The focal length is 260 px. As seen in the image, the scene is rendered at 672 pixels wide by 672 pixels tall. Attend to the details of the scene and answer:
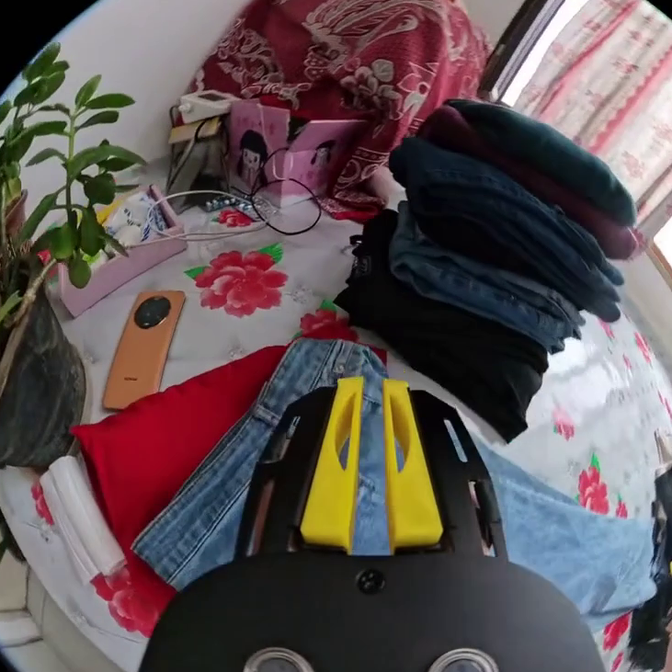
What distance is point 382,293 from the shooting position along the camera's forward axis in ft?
1.051

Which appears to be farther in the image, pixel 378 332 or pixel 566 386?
pixel 566 386

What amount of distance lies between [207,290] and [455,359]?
0.384 metres

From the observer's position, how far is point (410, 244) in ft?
1.033

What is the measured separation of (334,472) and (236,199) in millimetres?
614

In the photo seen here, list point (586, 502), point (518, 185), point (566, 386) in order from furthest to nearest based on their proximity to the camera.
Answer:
point (566, 386) → point (586, 502) → point (518, 185)

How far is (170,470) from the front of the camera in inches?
8.37

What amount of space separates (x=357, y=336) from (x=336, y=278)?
122 mm

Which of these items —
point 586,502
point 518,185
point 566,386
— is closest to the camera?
point 518,185

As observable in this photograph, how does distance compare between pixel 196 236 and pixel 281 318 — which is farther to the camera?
pixel 196 236

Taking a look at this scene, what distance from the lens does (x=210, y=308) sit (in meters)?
0.361

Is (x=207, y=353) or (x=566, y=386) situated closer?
(x=207, y=353)

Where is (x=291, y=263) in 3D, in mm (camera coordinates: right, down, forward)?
(-77, -125, 441)

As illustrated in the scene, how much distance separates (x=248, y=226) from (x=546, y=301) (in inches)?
21.02

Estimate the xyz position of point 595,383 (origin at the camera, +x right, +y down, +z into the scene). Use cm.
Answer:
(70.7, 10.0, 46.7)

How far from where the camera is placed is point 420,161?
225mm

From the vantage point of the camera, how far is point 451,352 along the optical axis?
331 mm

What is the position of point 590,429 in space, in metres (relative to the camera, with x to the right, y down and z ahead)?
(0.578, 0.191, 0.371)

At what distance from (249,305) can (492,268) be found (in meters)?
0.340

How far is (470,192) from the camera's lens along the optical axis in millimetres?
203

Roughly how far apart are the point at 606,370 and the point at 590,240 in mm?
677

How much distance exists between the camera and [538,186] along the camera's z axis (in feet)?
0.696

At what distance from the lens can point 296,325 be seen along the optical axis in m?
0.368
